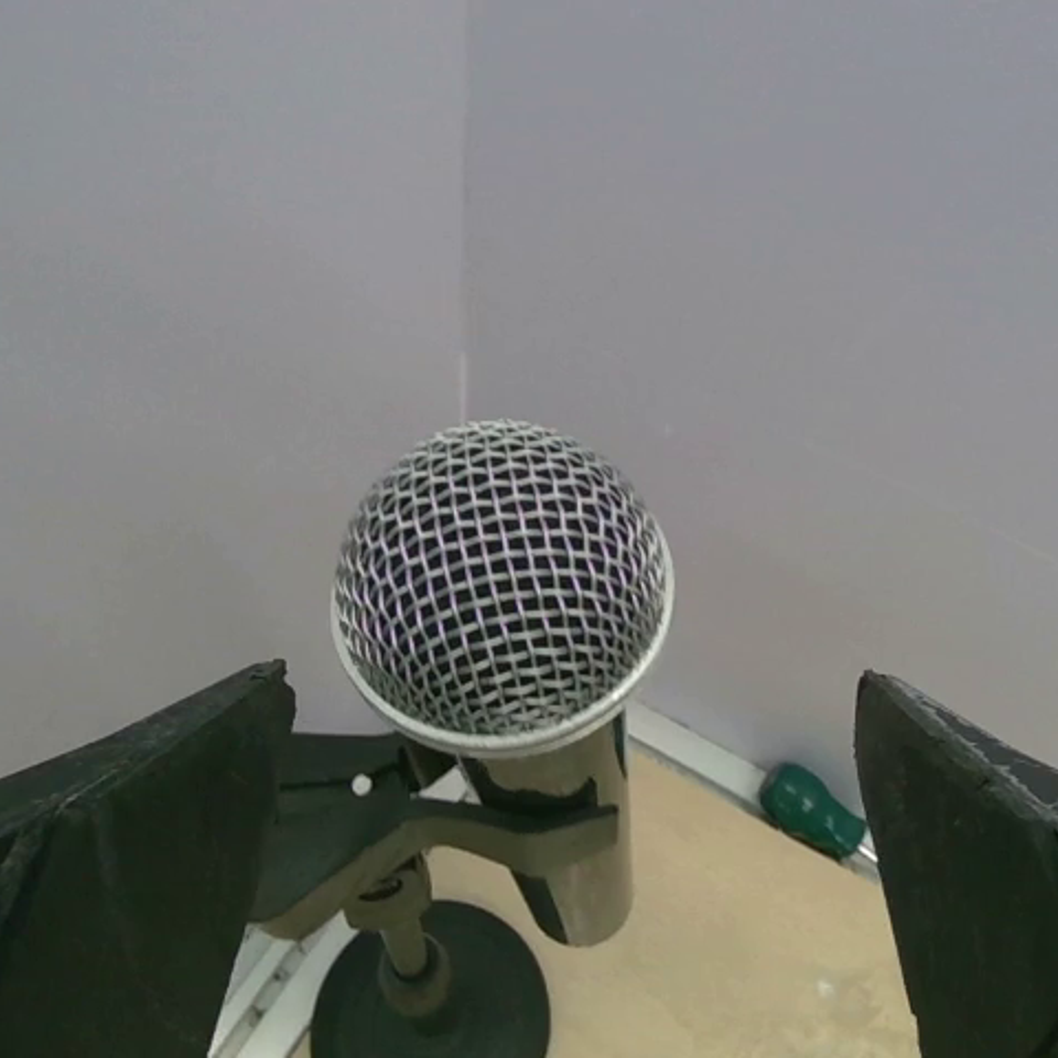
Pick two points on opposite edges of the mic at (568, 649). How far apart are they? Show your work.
Actual span ≈ 4.5 cm
Opposite edges: (437, 750), (672, 570)
Span in pixels = √((672 - 437)² + (750 - 570)²) = 296 px
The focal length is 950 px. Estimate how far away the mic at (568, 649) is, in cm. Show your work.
Distance from the camera = focal length · actual span / span in pixels = 950 · 4.5 / 296 = 14.4 cm
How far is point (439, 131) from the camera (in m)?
0.32
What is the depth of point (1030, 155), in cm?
24.2
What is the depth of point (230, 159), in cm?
24.3
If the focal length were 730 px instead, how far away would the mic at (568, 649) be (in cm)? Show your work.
Distance from the camera = focal length · actual span / span in pixels = 730 · 4.5 / 296 = 11.1 cm
